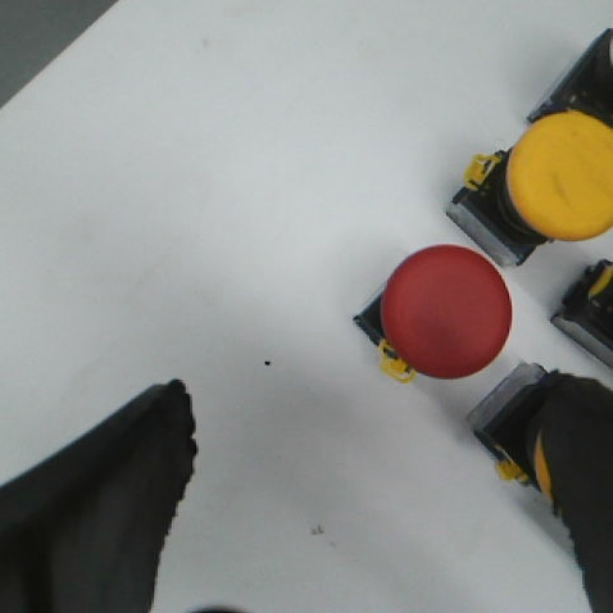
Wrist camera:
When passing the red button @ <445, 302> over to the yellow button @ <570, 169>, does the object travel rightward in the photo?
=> Yes.
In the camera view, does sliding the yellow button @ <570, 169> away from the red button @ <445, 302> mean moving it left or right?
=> Right.
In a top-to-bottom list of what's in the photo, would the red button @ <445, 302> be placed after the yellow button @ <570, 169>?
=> Yes.
